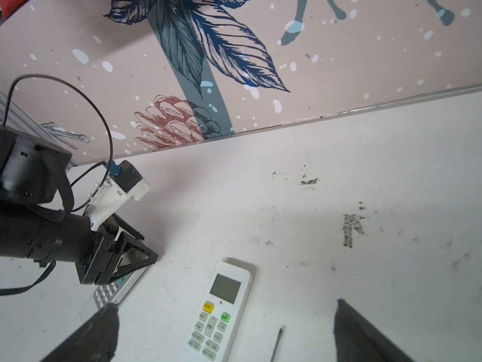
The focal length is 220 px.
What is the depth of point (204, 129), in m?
0.553
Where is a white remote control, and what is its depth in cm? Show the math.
Position in the image: (212, 331)
Edge pixels: (193, 319), (234, 336)
Span in pixels = sqrt((234 - 193)^2 + (336 - 319)^2) = 44 px
Real span: about 5.4 cm
Distance = focal length * real span / span in pixels = 220 * 5.4 / 44 = 27.0 cm
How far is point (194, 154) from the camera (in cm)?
51.0
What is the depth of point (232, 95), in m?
0.473
